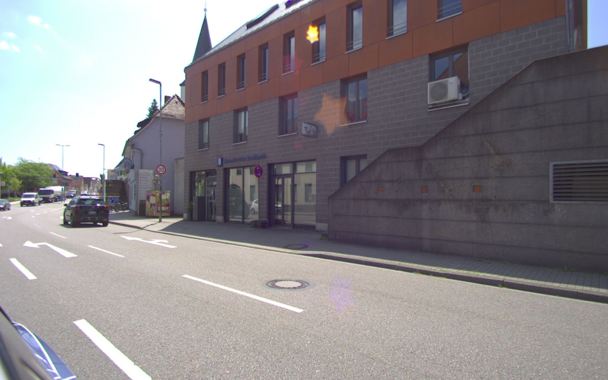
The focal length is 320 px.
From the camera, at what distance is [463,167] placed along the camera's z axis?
7843mm

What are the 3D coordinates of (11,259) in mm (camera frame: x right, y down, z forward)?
(-6893, 1585, 7490)

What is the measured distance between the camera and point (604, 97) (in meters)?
6.26

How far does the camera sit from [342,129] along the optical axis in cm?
1261

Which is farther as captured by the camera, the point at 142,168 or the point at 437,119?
the point at 142,168

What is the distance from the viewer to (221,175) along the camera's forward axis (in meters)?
17.8

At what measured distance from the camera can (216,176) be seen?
18593mm

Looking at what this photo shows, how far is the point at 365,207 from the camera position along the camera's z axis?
9605mm

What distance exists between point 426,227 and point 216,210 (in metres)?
16.2

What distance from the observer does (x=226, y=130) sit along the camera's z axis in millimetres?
17587

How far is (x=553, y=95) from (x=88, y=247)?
12.1 meters

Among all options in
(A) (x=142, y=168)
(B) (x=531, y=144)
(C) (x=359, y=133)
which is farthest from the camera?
(A) (x=142, y=168)

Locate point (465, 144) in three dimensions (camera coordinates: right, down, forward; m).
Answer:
(3.89, -1.06, 7.84)

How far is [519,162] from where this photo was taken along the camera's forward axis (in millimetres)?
7148

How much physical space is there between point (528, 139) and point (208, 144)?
53.3 ft

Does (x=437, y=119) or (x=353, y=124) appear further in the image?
(x=353, y=124)

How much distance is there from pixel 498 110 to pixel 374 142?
474 cm

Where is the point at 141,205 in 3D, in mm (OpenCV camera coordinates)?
(-12637, 1166, 24870)

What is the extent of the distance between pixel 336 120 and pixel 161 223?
36.7 ft

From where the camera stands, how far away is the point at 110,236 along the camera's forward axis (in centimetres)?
1240

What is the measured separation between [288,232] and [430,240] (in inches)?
248

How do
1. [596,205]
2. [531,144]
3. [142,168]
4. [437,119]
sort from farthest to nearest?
[142,168] → [437,119] → [531,144] → [596,205]

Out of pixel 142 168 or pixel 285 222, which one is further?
pixel 142 168
